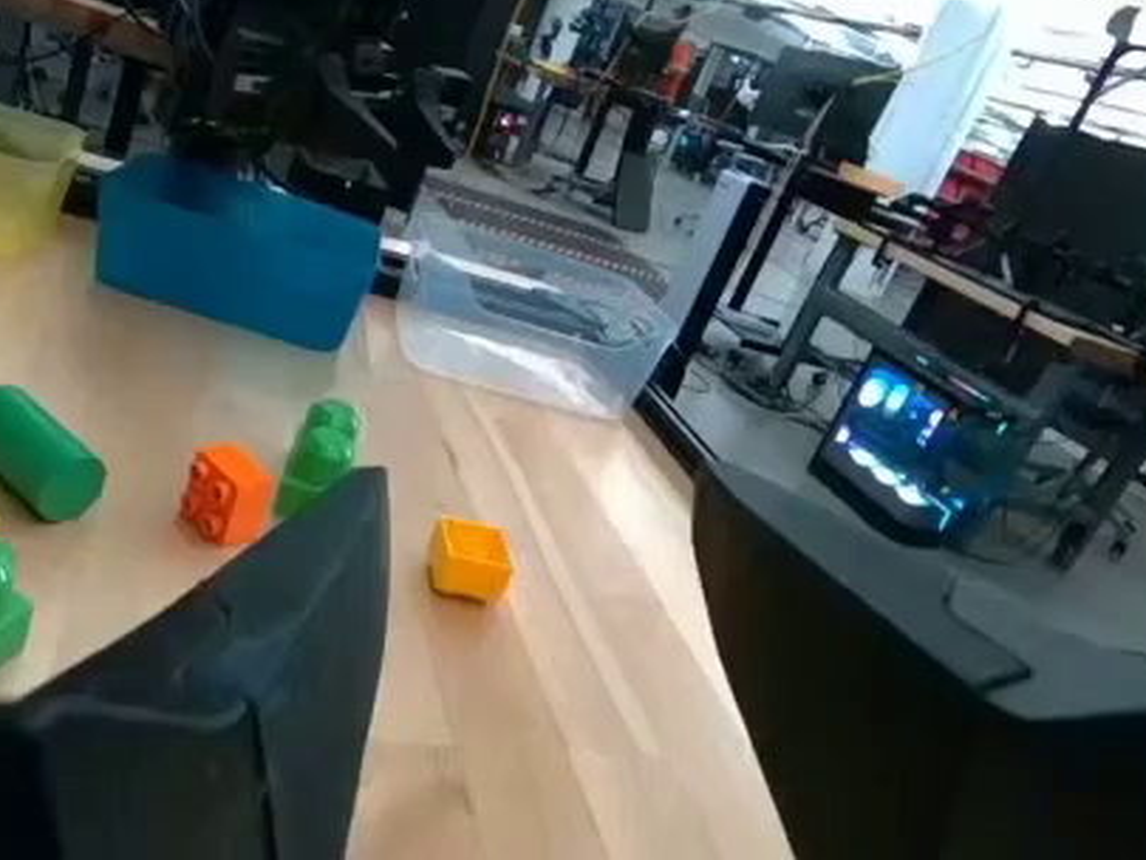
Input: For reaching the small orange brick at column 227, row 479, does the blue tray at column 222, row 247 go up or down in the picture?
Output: down
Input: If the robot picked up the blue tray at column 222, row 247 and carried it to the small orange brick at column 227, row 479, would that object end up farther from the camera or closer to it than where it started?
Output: closer
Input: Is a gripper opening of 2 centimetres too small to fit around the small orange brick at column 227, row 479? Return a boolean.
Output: True
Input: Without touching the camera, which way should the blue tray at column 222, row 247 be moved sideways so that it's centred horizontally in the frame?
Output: right
